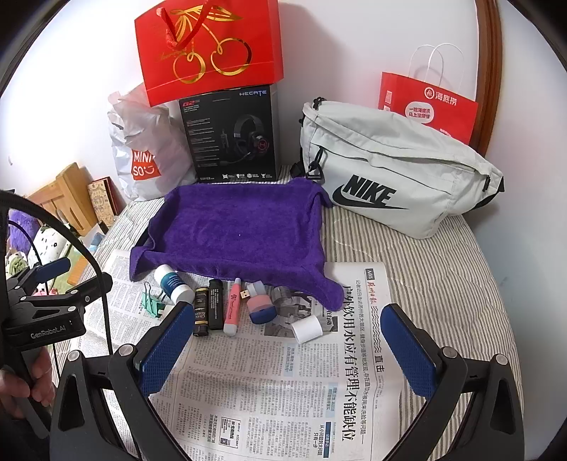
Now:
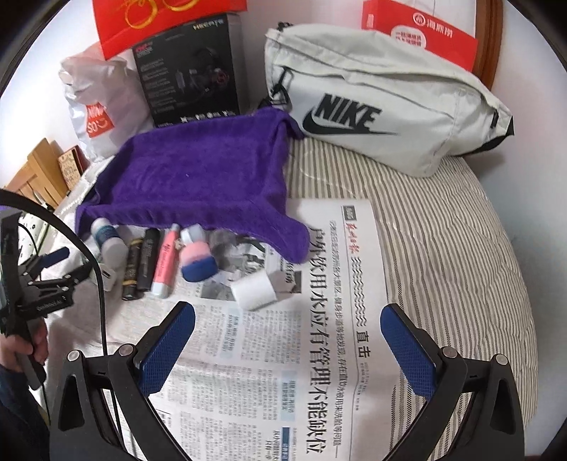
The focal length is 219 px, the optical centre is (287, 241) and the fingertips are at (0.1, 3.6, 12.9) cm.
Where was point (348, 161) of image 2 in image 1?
[367, 228]
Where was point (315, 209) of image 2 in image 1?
[345, 270]
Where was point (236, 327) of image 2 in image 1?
[293, 355]
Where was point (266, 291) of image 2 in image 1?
[317, 330]
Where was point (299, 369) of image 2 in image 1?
[339, 380]
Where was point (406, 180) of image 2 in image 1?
[412, 242]
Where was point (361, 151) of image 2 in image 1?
[378, 220]
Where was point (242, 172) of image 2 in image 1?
[287, 237]
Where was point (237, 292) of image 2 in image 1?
[297, 331]
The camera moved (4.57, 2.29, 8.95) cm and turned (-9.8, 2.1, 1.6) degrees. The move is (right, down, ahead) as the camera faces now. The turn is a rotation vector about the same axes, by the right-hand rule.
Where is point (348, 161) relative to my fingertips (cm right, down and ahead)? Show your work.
In image 1: (367, 228)
Lens distortion: too large to triangulate
Estimated depth ≈ 29.9 cm
Right of the camera ≈ 8.9 cm
Down from the camera ≈ -11.8 cm
Offset = (right, down, depth) − fingertips = (8.9, -11.8, 29.9) − (0.1, 3.6, 12.9) = (8.8, -15.4, 17.0) cm
Would closing now pinch that exact spot? no
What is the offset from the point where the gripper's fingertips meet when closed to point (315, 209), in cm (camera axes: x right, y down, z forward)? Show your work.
In image 1: (345, 270)
Lens distortion: too large to triangulate
Estimated depth ≈ 24.0 cm
Right of the camera = (x − centre x) × depth / focal length = (315 − 287) × 24.0 / 219 = 3.1 cm
Down from the camera = (y − centre y) × depth / focal length = (209 − 241) × 24.0 / 219 = -3.5 cm
Offset = (right, down, depth) − fingertips = (3.1, -3.5, 24.0) − (0.1, 3.6, 12.9) = (3.0, -7.1, 11.1) cm
Would closing now pinch that exact spot? no
